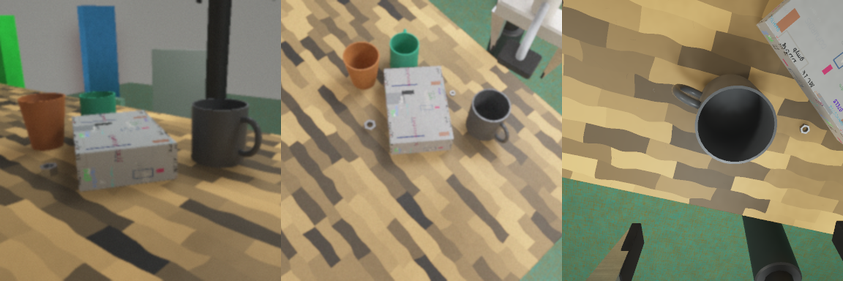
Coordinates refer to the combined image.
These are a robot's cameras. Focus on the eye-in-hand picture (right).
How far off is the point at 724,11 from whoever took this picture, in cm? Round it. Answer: 32 cm.
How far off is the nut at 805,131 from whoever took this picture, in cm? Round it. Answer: 37 cm.
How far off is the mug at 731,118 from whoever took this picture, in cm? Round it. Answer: 37 cm.
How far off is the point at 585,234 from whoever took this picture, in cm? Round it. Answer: 156 cm.
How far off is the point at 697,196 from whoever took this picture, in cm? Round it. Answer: 42 cm.
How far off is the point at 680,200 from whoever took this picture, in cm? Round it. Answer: 43 cm.
